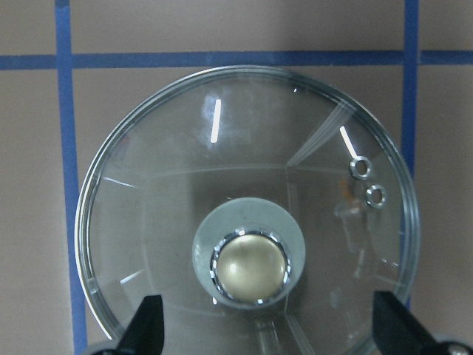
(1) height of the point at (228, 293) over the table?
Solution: roughly 0.066 meters
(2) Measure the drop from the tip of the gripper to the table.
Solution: roughly 0.089 meters
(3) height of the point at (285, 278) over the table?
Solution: roughly 0.066 meters
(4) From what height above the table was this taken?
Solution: roughly 0.243 meters
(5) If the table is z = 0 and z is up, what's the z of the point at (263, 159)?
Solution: roughly 0.000 meters
